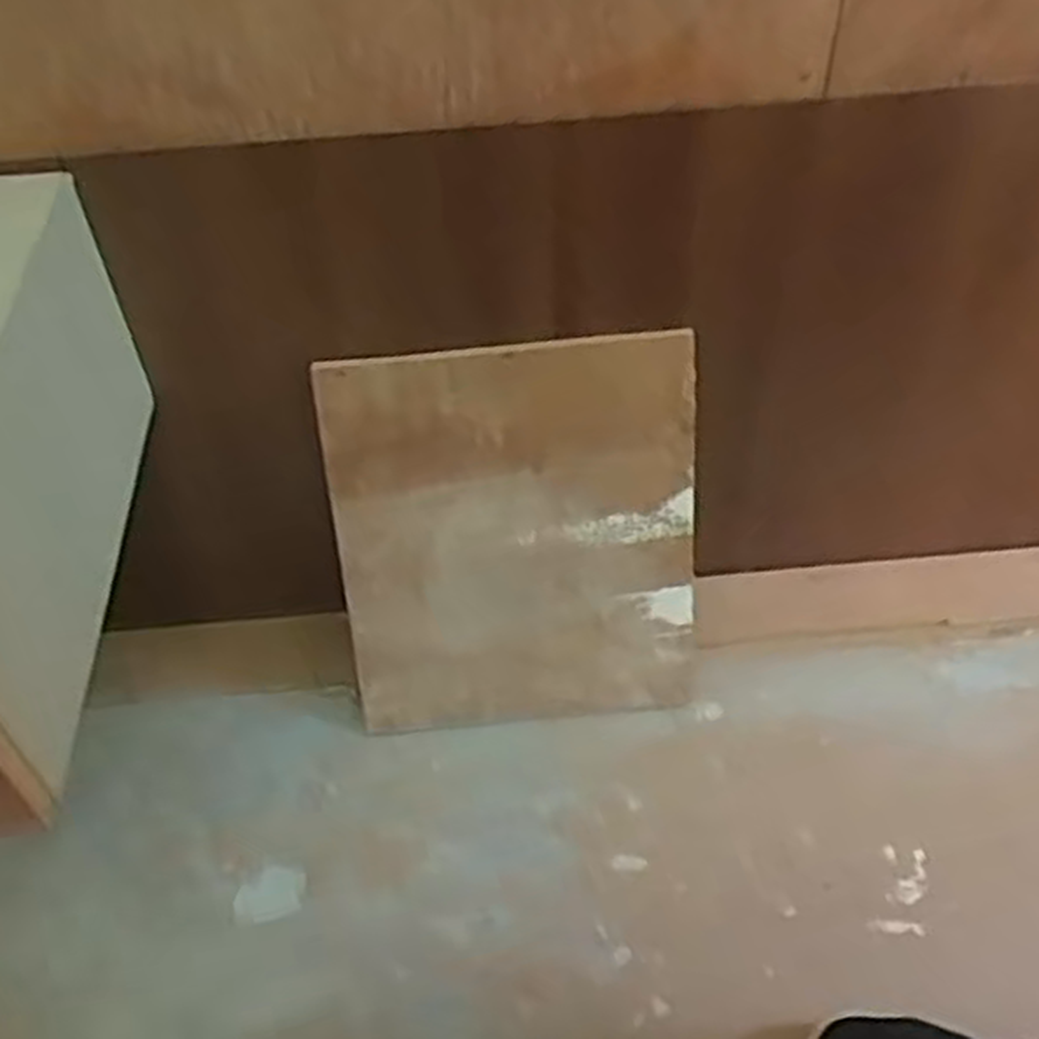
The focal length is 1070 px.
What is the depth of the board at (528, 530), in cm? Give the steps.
Edges: (510, 344), (508, 719)
Actual span ≈ 31.2 cm
Span in pixels = √((510 - 508)² + (719 - 344)²) = 375 px
Distance from the camera = focal length × actual span / span in pixels = 1070 × 31.2 / 375 = 89.0 cm
